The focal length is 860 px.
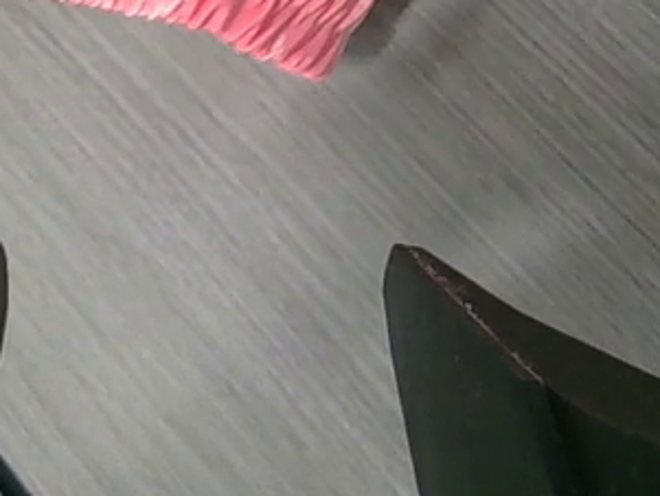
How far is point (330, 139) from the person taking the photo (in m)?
0.21

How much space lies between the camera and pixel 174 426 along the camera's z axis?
10.08 inches

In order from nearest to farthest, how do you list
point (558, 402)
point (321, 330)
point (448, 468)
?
point (558, 402), point (448, 468), point (321, 330)

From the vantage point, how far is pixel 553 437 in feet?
0.27

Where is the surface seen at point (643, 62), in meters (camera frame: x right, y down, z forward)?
(0.063, -0.038, 0.182)

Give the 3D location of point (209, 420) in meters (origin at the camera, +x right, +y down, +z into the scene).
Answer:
(-0.035, 0.049, 0.250)

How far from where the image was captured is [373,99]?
0.20m

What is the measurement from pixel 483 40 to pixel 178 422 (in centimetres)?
13.9

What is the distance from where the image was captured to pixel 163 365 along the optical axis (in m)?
0.25

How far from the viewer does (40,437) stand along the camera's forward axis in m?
0.28

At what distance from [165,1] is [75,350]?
0.14m

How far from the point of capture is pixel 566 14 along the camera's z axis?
0.605ft

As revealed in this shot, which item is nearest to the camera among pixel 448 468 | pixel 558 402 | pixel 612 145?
pixel 558 402

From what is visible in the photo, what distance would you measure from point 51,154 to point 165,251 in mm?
46

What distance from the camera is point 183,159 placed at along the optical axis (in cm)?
22.8

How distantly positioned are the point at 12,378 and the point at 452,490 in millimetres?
201

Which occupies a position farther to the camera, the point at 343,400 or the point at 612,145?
the point at 343,400

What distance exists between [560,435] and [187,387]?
18.1 centimetres

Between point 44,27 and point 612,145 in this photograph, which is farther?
point 44,27

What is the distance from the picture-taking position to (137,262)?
244 mm

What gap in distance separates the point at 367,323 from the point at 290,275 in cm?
2.3

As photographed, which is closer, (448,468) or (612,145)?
(448,468)

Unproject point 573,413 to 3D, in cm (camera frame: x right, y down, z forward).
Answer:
(2.1, 1.4, 8.2)
